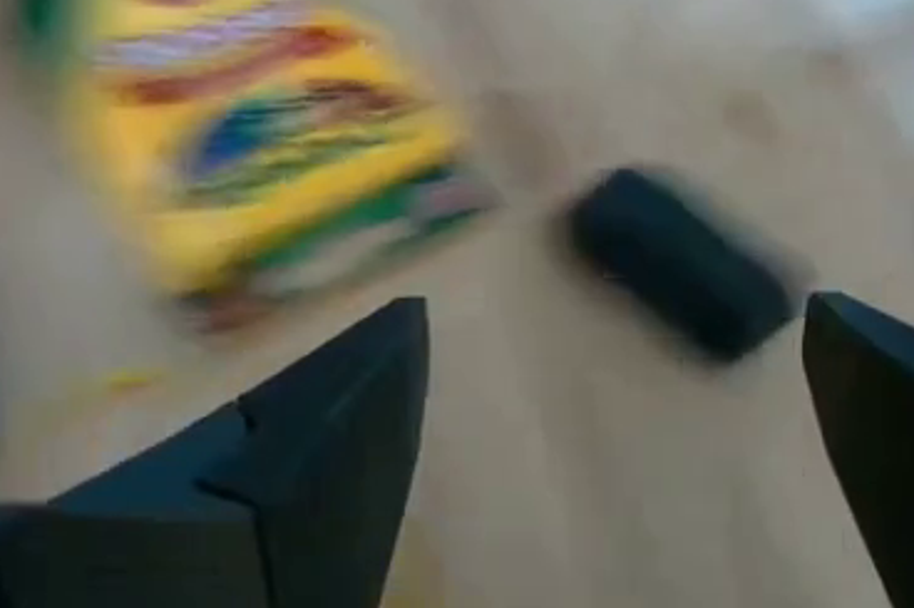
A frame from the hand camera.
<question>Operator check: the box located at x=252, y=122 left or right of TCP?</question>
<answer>left</answer>
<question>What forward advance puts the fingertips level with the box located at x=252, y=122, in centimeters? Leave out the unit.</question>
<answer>8.4</answer>
